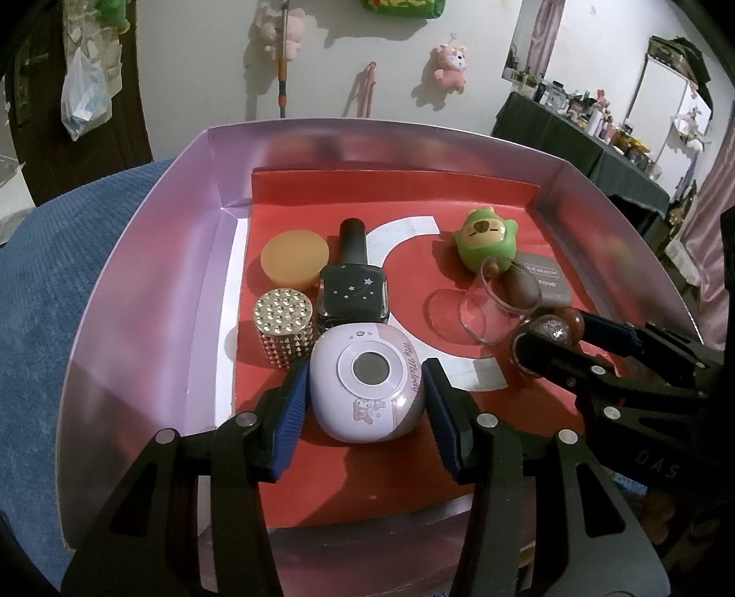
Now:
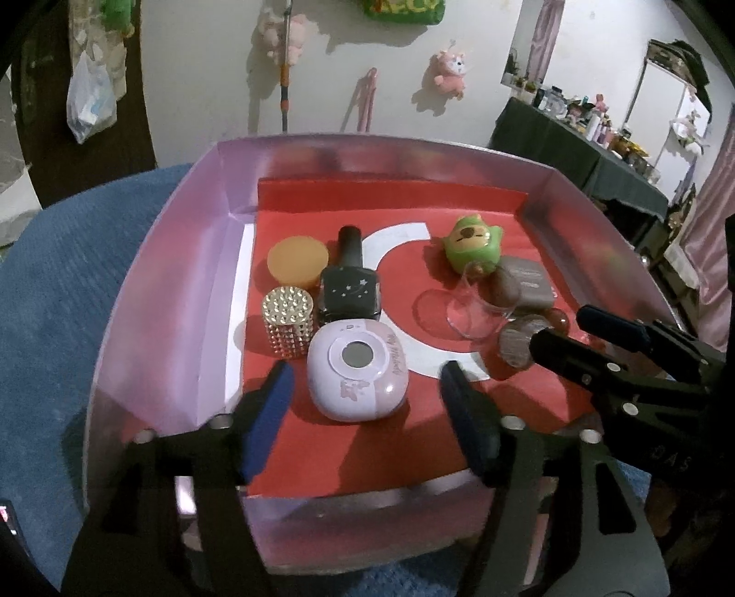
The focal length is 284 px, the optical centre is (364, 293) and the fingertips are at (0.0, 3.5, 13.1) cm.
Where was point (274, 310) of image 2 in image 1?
[267, 318]
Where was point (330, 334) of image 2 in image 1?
[337, 341]
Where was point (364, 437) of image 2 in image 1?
[374, 459]
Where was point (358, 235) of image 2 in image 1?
[361, 229]
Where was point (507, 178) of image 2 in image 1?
[518, 170]
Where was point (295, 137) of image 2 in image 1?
[291, 123]
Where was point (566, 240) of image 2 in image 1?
[577, 236]
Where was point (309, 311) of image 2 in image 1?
[308, 317]
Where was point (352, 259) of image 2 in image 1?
[355, 255]
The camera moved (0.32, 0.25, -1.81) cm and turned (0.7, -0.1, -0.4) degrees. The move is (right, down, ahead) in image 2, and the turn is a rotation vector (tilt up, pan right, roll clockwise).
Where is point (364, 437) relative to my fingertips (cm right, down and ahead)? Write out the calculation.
In image 1: (374, 459)
Lens distortion: too large to triangulate
Depth ≈ 12.1 cm
Right of the camera ≈ 0.0 cm
Down from the camera ≈ 6.7 cm
Offset = (right, down, depth) − fingertips = (0.0, 6.7, 12.1) − (0.0, 3.5, 13.1) = (0.0, 3.2, -1.0) cm
Between the fingers? no
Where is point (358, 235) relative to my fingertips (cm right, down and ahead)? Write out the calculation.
In image 1: (361, 229)
Lens distortion: small
Corrected for the turn = (361, 229) rotated by (-0.7, 0.1, 0.4) degrees = (362, 233)
Disparity in x = 362 − 358 = 4 px, too small to triangulate
Depth ≈ 18.8 cm
Right of the camera = (x − centre x) × depth / focal length = (358 − 364) × 18.8 / 284 = -0.4 cm
Down from the camera = (y − centre y) × depth / focal length = (235 − 293) × 18.8 / 284 = -3.8 cm
Offset = (right, down, depth) − fingertips = (-0.4, -3.8, 18.8) − (0.0, 3.5, 13.1) = (-0.4, -7.3, 5.7) cm
Between the fingers? no
